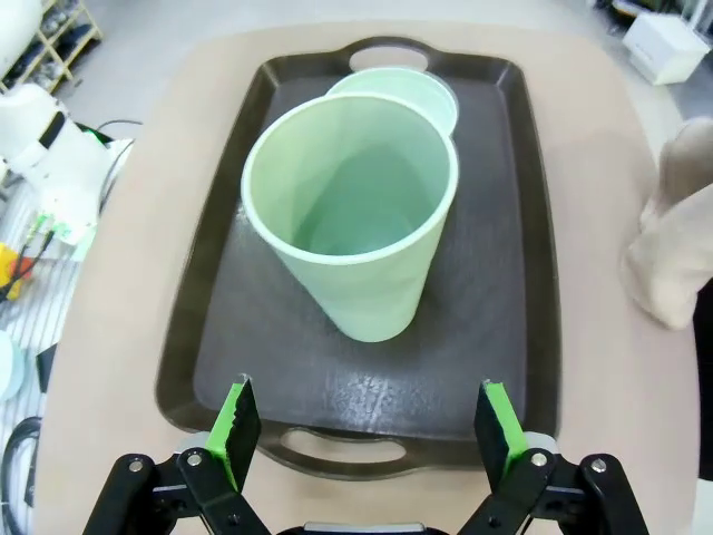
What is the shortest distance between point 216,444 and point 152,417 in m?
0.240

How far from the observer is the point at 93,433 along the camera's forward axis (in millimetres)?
285

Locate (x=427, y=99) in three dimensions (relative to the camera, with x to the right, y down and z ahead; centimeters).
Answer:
(6.2, -15.9, 33.2)

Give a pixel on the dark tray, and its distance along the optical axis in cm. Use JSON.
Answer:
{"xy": [501, 336], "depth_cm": 28.0}

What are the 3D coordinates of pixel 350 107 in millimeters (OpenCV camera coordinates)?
(-3, -80, 178)

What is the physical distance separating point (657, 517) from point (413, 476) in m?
0.206

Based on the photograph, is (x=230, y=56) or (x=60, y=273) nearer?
(x=230, y=56)

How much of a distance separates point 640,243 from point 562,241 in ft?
0.226

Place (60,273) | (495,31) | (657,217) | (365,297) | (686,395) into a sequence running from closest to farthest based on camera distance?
(365,297)
(686,395)
(657,217)
(495,31)
(60,273)

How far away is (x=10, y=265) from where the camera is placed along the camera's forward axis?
496 mm

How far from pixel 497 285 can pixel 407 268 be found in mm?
163

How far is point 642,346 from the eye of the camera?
0.265 meters

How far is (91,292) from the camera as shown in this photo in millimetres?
342

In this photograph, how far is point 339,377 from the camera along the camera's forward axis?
282 mm

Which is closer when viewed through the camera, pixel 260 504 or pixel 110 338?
pixel 260 504

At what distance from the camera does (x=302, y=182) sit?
20.6 centimetres

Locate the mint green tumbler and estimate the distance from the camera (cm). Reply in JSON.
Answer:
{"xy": [354, 239], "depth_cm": 27.5}

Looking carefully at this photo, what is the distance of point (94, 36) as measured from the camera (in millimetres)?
2189

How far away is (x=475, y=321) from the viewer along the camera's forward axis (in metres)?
0.287
